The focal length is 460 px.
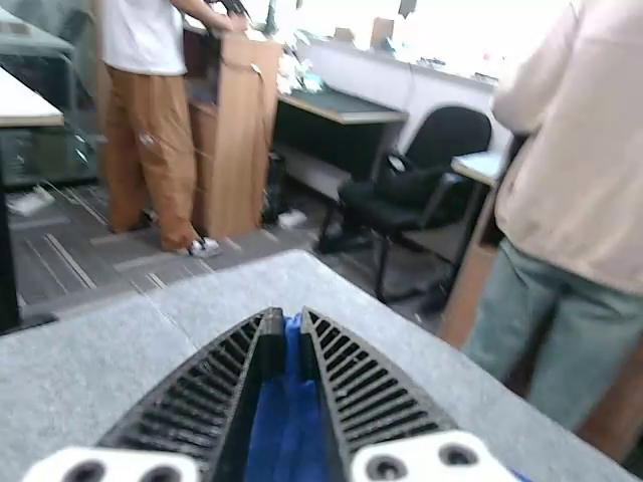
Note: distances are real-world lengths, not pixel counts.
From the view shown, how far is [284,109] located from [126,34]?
1166 millimetres

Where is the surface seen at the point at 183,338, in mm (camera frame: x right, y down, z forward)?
(-154, 124, 560)

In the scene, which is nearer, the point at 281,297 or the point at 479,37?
the point at 281,297

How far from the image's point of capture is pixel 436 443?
0.247 feet

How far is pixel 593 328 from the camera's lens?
0.945 m

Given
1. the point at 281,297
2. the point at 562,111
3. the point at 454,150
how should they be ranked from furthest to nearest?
1. the point at 454,150
2. the point at 562,111
3. the point at 281,297

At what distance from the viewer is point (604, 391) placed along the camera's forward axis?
3.299ft

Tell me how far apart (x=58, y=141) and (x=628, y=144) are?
281.1 centimetres

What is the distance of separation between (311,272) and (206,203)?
61.51 inches

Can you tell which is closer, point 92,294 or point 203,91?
point 92,294

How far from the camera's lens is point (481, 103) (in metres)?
2.070

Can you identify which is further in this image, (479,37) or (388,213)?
(479,37)

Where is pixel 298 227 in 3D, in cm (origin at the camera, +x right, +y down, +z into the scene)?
(-6.3, -5.6, 260.2)

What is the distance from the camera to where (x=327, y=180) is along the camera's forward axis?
2.743 m

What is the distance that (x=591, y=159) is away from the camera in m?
0.878

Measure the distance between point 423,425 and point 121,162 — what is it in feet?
7.333

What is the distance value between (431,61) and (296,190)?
110.6 cm

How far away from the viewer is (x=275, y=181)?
8.215ft

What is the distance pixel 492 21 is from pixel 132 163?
1.796 meters

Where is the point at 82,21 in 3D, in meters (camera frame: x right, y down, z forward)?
(-1.468, -1.397, 2.969)

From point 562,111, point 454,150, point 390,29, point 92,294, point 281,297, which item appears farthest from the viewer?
point 390,29

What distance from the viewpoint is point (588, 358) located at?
96.6 cm

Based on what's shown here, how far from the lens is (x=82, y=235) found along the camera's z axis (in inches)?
85.05
